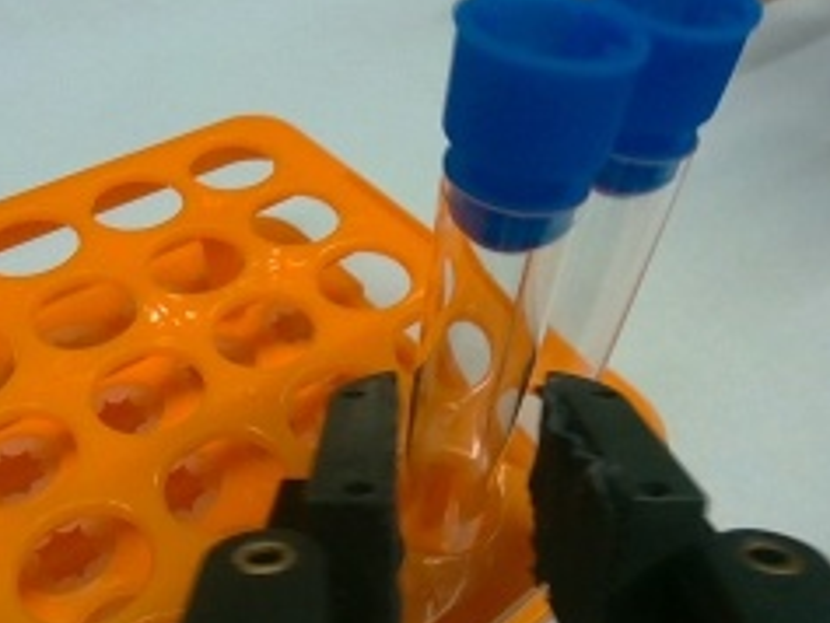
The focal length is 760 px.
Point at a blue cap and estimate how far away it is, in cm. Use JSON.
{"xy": [551, 47], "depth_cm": 5.6}
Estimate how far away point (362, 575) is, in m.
0.076
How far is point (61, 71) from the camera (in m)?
0.272
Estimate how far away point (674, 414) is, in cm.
19.0
